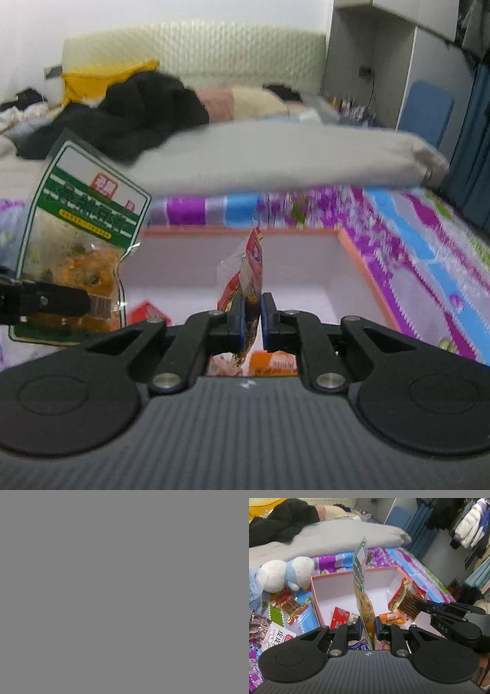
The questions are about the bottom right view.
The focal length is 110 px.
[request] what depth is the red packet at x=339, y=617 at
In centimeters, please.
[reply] about 30 cm
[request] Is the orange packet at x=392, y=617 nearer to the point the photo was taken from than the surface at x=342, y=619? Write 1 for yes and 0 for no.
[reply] 0
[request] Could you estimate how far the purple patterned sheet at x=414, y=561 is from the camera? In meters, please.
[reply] about 0.85 m
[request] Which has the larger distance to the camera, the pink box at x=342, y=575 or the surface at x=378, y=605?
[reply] the surface at x=378, y=605
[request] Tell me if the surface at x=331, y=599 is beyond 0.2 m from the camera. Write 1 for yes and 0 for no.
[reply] 1
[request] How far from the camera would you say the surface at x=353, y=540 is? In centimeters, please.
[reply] about 59 cm
